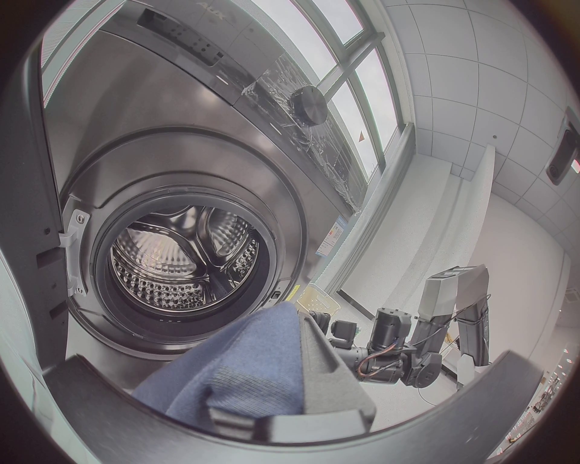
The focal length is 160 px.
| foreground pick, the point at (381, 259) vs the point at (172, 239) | the point at (172, 239) |
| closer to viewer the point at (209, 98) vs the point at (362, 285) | the point at (209, 98) |
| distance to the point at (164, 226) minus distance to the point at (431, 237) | -1.5 metres |
